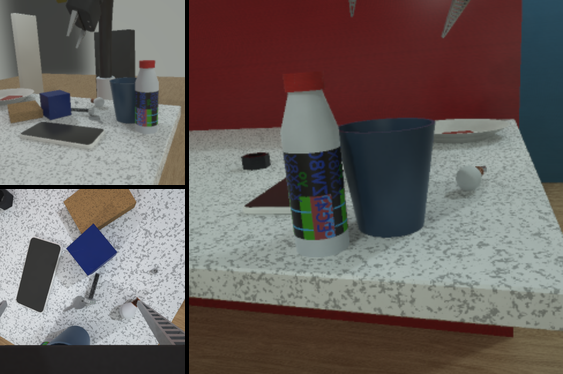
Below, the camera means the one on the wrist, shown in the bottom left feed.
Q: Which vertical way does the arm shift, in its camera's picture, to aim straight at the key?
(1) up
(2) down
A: 2
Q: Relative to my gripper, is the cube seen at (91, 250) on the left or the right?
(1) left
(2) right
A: 2
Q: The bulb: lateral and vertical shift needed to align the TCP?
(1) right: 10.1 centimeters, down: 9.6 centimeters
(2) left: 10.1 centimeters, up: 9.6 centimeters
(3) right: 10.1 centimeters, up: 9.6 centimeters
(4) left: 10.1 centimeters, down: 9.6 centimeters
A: 1
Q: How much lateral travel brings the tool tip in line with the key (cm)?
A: right: 1.0 centimeters
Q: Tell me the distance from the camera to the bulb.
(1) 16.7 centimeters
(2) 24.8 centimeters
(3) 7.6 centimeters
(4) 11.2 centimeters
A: 2
